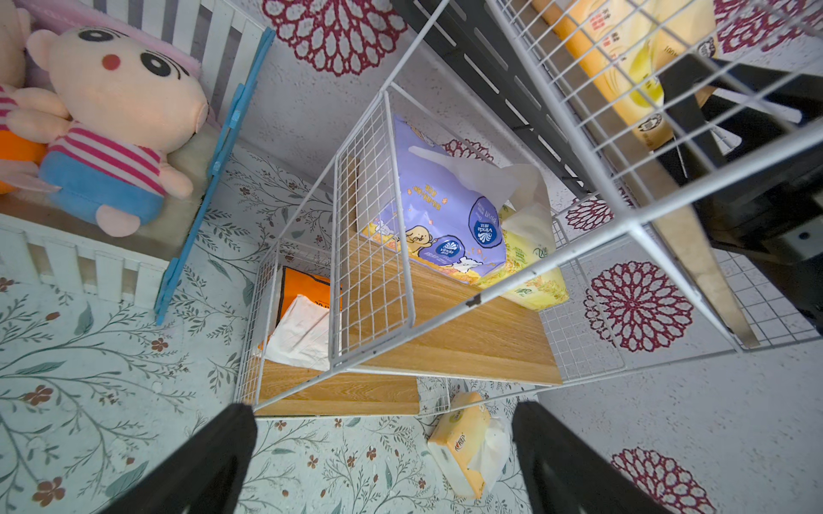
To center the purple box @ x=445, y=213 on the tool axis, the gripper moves 1.7 in to the right and 0.4 in up.
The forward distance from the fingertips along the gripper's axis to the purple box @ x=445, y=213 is 6.2 in.
